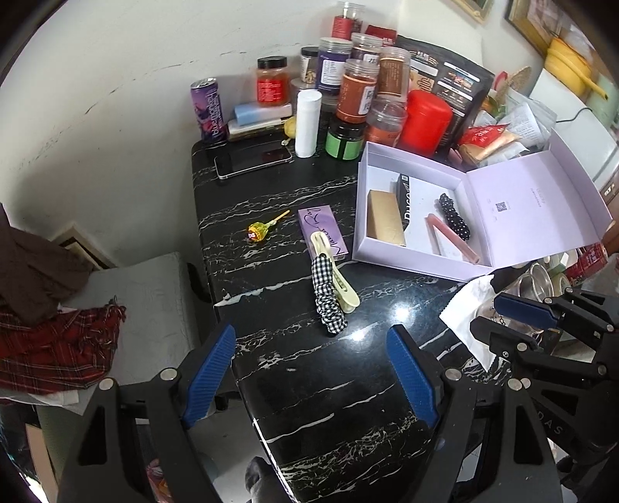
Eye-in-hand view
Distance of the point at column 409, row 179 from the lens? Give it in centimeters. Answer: 42.6 cm
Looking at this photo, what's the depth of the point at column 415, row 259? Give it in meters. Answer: 0.302 m
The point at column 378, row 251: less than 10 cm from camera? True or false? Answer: false
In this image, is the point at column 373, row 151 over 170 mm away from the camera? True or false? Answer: true
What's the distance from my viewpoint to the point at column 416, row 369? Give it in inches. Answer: 3.0 in
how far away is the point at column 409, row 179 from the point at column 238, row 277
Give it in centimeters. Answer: 37.0 cm
